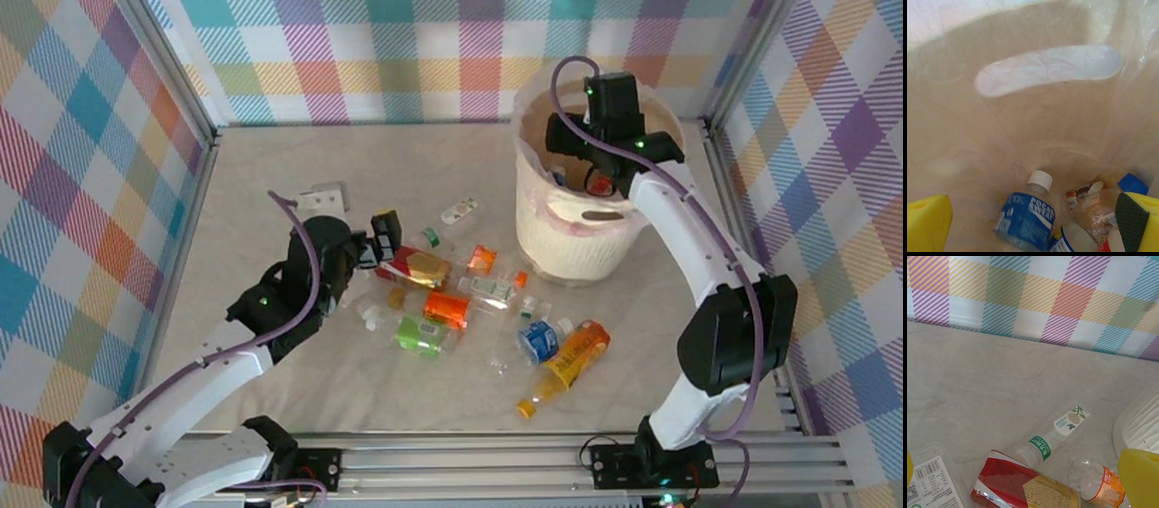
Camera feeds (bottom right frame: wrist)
The small orange bottle seen at (1100, 484) lies roughly 26.9 centimeters from the fingertips.
Depth aside, aligning with the barcoded pack seen at (932, 484) needs a move of 10.1 centimeters to the left and 15.4 centimeters down.
Lining up the fingers on the red bottle seen at (1006, 484) means moving them 1.0 centimeters to the left and 15.9 centimeters down.
Projected onto the approach axis, the distance from the fingertips to the barcoded pack seen at (932, 484) comes to 10.5 centimeters.
Relative to the jaws, the side-to-side position of the white-label bottle seen at (1058, 432) is 7.4 centimeters to the right.
